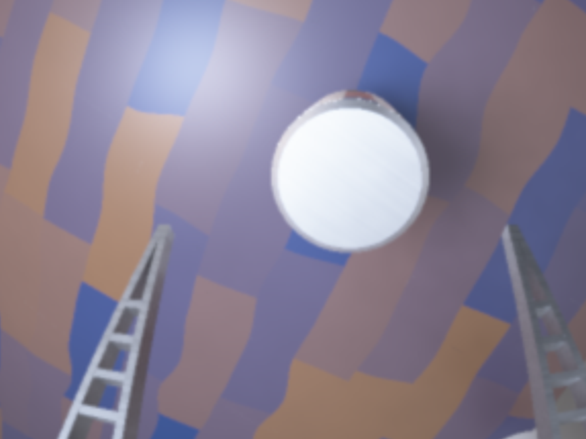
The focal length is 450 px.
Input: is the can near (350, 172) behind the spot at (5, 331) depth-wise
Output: No.
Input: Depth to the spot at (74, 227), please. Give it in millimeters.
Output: 363 mm.
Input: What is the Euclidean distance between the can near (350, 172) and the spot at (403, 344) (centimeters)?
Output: 20.5 cm.
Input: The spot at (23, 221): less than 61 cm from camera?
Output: Yes.
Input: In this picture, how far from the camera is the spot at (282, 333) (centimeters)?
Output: 36.5 cm.
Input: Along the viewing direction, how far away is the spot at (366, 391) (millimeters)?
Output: 374 mm.
